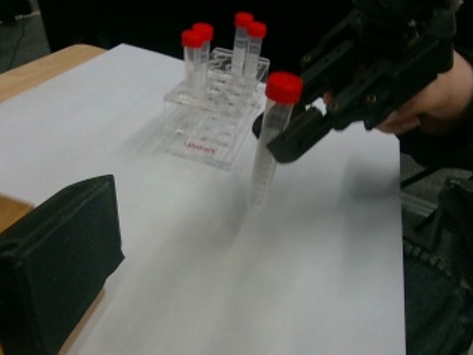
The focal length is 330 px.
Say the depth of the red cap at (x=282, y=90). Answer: 0.187 m
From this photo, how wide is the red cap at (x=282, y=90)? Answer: 0.021 m
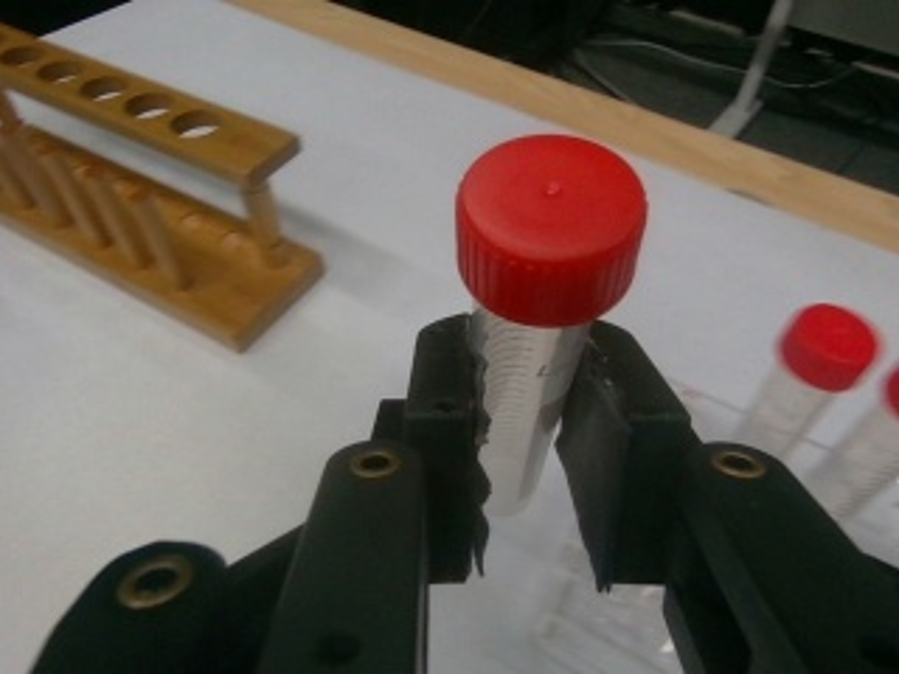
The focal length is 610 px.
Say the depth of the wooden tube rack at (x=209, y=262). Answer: 0.318 m
